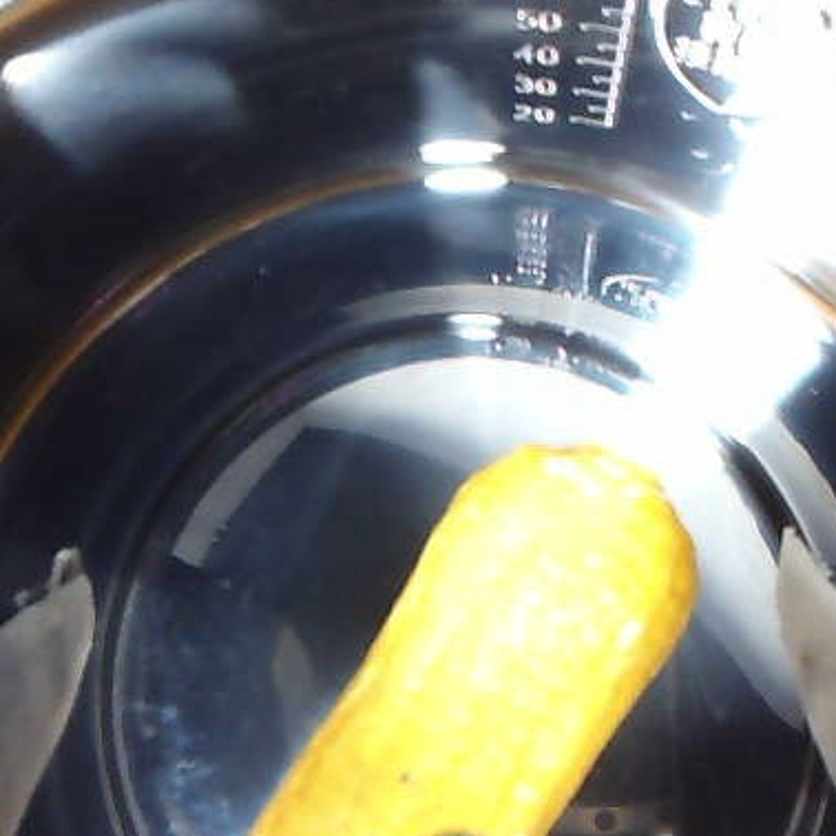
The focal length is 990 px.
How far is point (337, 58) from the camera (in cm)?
15.3
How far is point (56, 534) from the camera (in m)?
0.19
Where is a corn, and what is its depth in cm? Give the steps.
Pixel: (492, 677)
Edge pixels: (365, 658), (578, 789)
Size in the image = √((578 − 365)² + (789 − 658)²) = 250 px
Real size ≈ 3.6 cm
Distance = focal length × real size ÷ size in the image = 990 × 3.6 ÷ 250 = 14.3 cm
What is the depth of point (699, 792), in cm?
17.4
